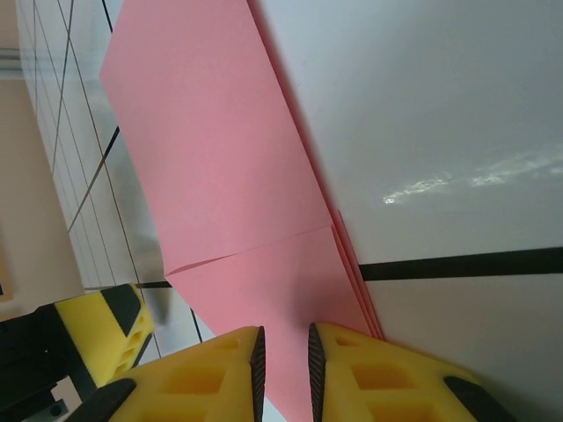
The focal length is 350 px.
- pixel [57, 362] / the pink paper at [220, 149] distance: 17 cm
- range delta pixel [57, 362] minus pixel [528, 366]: 14 cm
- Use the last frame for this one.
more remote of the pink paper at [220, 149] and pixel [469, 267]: the pink paper at [220, 149]
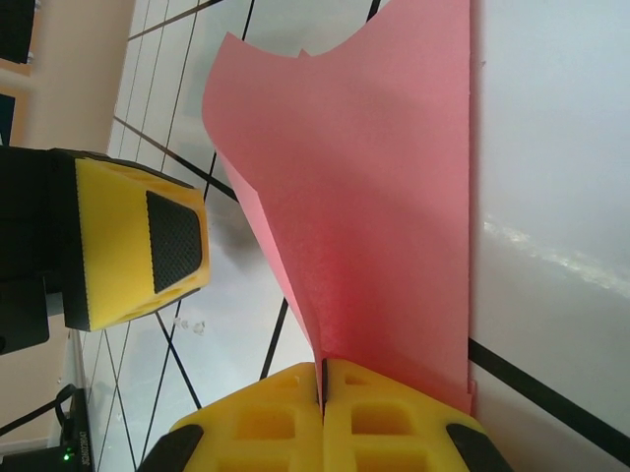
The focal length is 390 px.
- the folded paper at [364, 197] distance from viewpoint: 11 cm
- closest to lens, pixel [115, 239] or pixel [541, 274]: pixel [541, 274]
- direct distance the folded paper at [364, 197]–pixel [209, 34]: 19 cm
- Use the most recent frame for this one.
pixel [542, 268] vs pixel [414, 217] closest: pixel [542, 268]
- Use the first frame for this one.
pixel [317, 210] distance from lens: 9 cm
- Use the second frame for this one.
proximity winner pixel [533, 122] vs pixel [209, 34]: pixel [533, 122]
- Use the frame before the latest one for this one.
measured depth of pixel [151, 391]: 6 cm
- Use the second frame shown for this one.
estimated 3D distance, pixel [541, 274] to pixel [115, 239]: 11 cm
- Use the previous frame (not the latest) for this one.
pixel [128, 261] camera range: 27 cm
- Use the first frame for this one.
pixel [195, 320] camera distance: 18 cm
